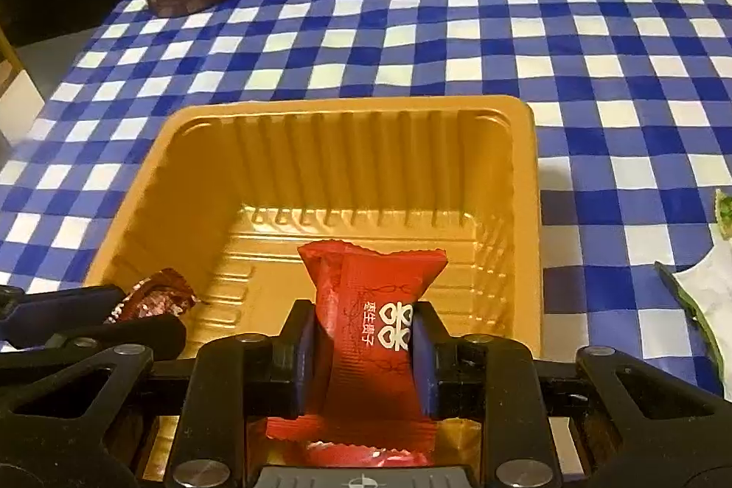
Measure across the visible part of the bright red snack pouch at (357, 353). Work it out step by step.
Actual size ~ 5.2 cm
Opposite edges: (350, 445), (367, 249)
Apparent size = sqrt((367 - 350)**2 + (445 - 249)**2) = 197 px
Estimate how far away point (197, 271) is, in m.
0.31
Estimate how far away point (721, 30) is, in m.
0.39
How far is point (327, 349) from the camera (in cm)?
13.2
